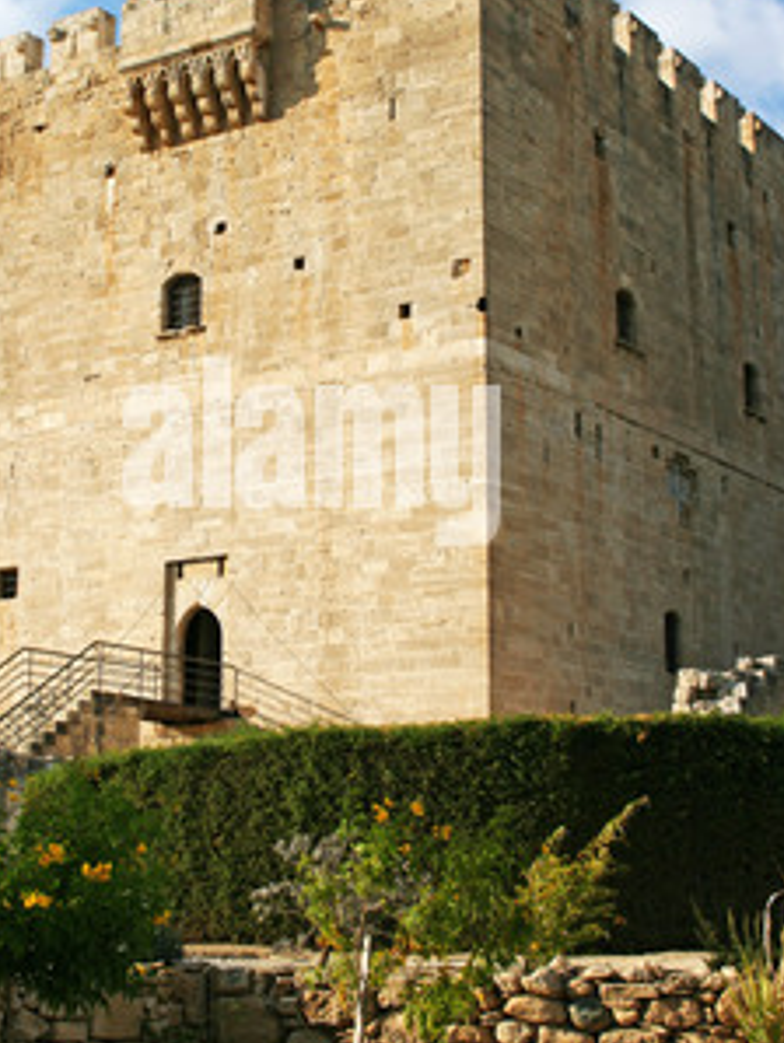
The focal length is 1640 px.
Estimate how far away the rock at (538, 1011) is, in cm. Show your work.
Edge pixels: (505, 1006), (567, 1017)
Physical size ≈ 32.8 cm
Size in pixels = √((567 - 505)² + (1017 - 1006)²) = 63 px
Distance = focal length × physical size / size in pixels = 1640 × 32.8 / 63 = 853.8 cm
